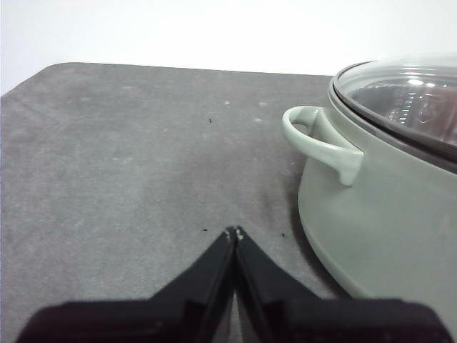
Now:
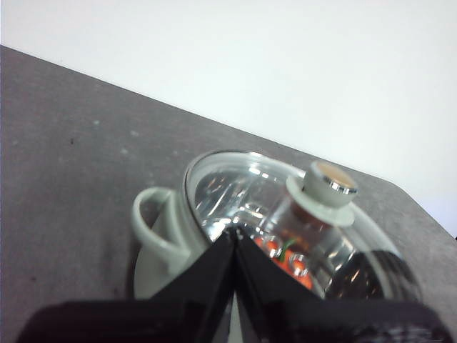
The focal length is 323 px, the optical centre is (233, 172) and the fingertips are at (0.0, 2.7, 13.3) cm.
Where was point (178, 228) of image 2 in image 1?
[341, 135]
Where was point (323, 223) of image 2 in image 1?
out of view
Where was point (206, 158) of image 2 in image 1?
[349, 72]
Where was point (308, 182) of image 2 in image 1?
out of view
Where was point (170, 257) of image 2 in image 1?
[339, 160]
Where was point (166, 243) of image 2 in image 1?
[331, 146]
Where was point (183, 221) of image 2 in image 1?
[344, 125]
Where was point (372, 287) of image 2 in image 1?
out of view
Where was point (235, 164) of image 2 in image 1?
[389, 79]
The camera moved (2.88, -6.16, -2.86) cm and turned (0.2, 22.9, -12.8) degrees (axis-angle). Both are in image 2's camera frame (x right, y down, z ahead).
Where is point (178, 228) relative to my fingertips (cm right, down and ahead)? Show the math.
In image 1: (341, 135)
Lens distortion: small
Corrected for the turn = (341, 135) rotated by (-0.2, -22.9, 12.8) degrees = (214, 148)
Shift in y = 148 - 228 = -80 px
Pixels from centre = 148 - 172 = -24 px
Depth = (focal length * move down - pixels from centre * move ahead) / shift = (323 * (-6.16) - (-24) * (-2.86)) / (-80) = (-1989.68 - 68.64) / (-80) = -2058.32 / (-80) = 25.7 cm
Right of the camera = (x - centre x) * depth / focal length = (178 - 233) * 25.7 / 323 = -4.4 cm
Down from the camera = (y - centre y) * depth / focal length = (228 - 172) * 25.7 / 323 = 4.5 cm
Offset = (right, down, depth) - fingertips = (-4.4, 4.5, 25.7) - (0.0, 2.7, 13.3) = (-4.4, 1.8, 12.4) cm
Would the fingertips close on that exact spot? no
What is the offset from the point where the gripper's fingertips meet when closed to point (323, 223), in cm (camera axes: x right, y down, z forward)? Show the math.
In image 1: out of view, so can't triangulate
Depth by eye ~ 27.3 cm
Right of the camera = (x - centre x) * depth / focal length = (323 - 233) * 27.3 / 323 = 7.6 cm
Down from the camera = (y - centre y) * depth / focal length = (223 - 172) * 27.3 / 323 = 4.3 cm
Offset = (right, down, depth) - fingertips = (7.6, 4.3, 27.3) - (0.0, 2.7, 13.3) = (7.6, 1.6, 14.0) cm
Would the fingertips close on that exact spot? no
